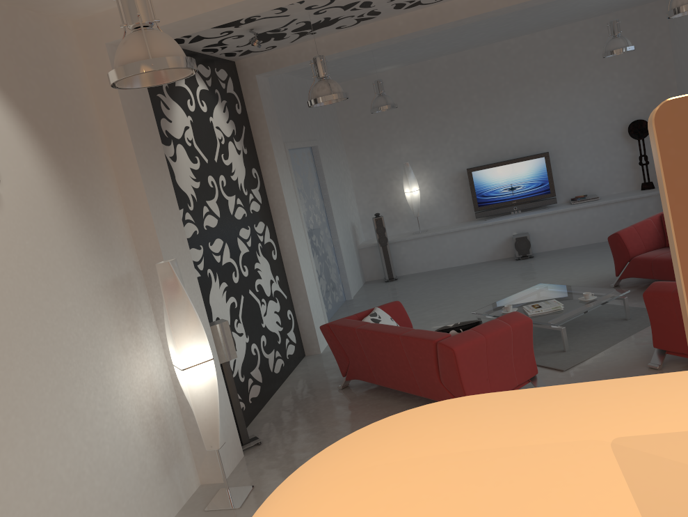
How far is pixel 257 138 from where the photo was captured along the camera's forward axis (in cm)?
703

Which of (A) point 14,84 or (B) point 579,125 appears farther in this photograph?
(B) point 579,125

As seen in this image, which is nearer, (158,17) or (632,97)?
(158,17)

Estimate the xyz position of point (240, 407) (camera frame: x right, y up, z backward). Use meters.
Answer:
(-0.87, -1.25, -5.20)

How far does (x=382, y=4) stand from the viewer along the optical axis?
5755mm

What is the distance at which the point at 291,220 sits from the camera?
23.7 ft

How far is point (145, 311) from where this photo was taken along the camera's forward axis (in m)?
4.48

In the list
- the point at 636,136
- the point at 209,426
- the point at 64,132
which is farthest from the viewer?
the point at 636,136

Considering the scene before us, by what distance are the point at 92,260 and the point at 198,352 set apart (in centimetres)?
92

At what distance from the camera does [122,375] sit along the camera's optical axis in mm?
4114

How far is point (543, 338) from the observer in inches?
245

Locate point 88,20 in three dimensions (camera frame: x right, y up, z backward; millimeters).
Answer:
(-1747, 1621, -4213)

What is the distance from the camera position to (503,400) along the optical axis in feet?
3.42

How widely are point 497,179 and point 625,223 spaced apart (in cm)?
212

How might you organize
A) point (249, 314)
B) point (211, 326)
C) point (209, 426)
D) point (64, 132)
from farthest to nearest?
point (249, 314)
point (211, 326)
point (209, 426)
point (64, 132)

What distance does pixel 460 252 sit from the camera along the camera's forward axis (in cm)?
1047

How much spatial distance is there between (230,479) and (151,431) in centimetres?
82

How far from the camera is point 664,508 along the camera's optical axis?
68 cm

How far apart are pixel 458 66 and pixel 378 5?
501 cm

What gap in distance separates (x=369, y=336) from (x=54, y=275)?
2.58 m

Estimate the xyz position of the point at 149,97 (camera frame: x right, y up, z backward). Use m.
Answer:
(-1.58, 1.31, -5.04)

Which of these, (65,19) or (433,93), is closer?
(65,19)

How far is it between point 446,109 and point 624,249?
4.54 meters
